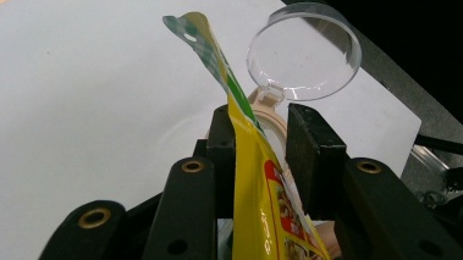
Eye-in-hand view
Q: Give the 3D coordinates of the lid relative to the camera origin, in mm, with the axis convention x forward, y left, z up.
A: (195, -50, 52)
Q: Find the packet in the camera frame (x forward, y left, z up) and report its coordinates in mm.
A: (68, -11, -31)
